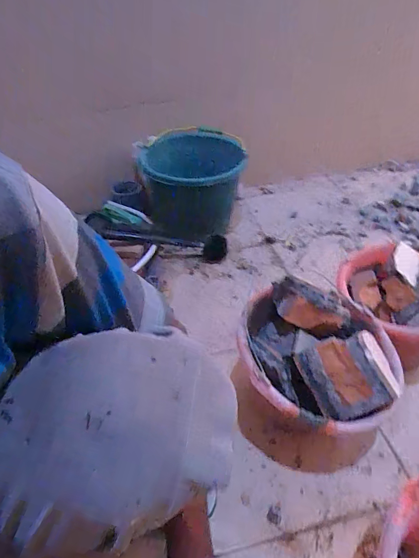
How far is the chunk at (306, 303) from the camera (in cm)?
55.9
